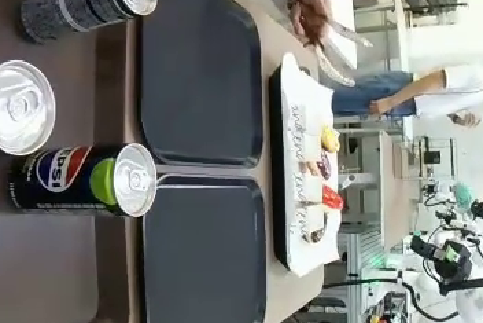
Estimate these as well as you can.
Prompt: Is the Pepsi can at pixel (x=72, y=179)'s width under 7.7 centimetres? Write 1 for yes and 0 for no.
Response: 1

